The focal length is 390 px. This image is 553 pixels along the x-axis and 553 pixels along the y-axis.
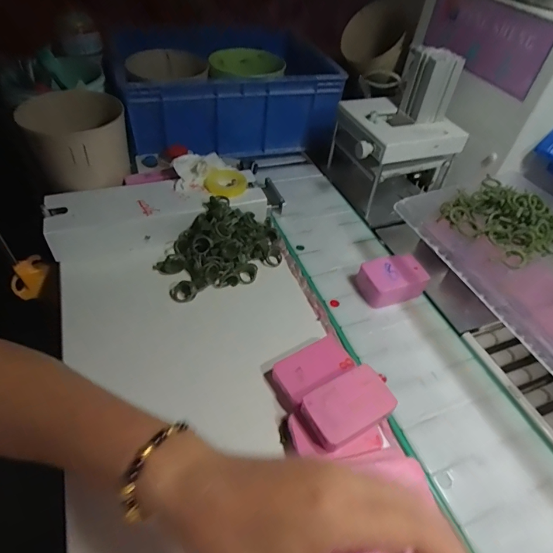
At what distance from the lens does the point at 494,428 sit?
1.123 feet

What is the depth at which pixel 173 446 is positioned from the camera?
0.714ft

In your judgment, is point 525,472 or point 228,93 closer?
point 525,472

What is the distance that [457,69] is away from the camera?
476 millimetres

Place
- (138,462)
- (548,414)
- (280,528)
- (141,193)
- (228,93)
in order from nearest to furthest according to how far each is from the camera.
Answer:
(280,528), (138,462), (548,414), (141,193), (228,93)

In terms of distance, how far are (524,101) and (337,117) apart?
0.226 meters

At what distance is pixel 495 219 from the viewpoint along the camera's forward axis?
1.243 ft

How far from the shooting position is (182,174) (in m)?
0.493

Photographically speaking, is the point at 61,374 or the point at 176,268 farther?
the point at 176,268

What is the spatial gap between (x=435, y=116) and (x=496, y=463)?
1.362 ft

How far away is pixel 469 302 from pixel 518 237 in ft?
0.386

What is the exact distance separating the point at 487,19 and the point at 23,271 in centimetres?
63.0

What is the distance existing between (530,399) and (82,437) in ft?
1.294

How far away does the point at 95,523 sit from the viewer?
0.883ft

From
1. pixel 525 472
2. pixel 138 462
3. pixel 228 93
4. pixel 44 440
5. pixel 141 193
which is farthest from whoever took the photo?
pixel 228 93

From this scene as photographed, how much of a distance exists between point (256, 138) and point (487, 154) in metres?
0.332

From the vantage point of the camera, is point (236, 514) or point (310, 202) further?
point (310, 202)

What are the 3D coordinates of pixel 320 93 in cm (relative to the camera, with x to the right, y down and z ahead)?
(6.7, -27.9, 59.4)

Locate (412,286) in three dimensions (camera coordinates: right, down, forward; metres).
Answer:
(0.146, 0.010, 0.419)

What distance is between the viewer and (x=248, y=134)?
0.610m

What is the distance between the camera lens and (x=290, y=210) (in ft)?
1.757

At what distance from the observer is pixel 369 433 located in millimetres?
320

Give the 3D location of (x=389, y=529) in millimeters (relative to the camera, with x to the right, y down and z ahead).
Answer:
(52, 116, 178)
